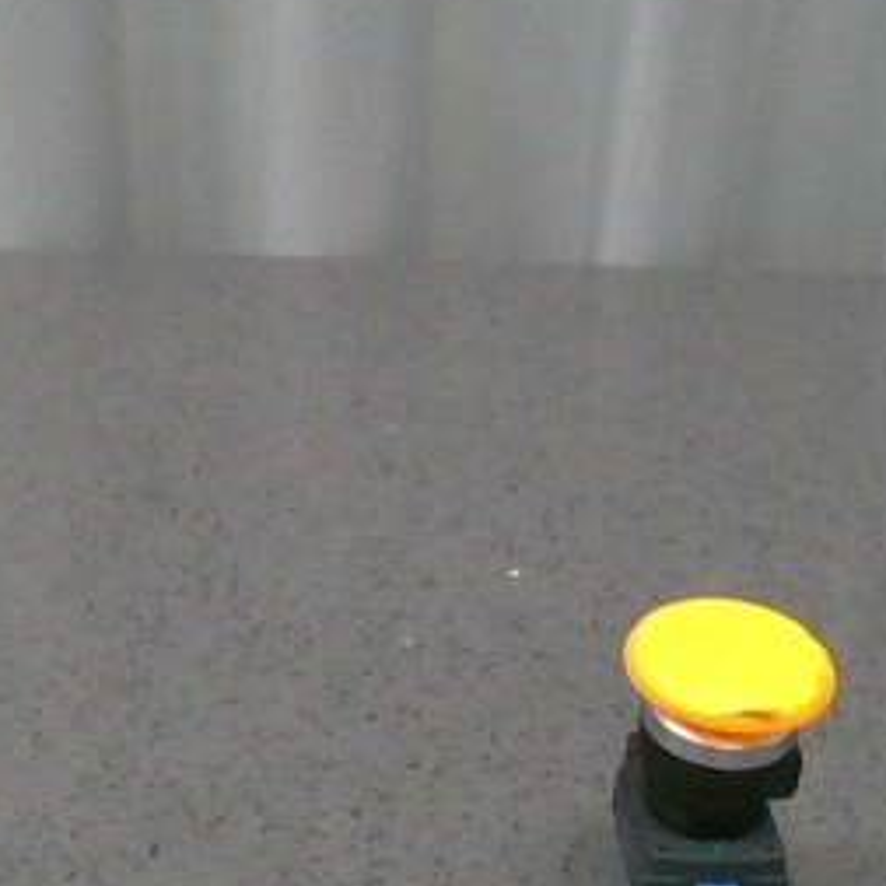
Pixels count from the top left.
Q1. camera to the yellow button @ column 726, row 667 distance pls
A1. It's roughly 26.1 cm from the lens.

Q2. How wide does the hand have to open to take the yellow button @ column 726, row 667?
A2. Probably around 3.8 cm.

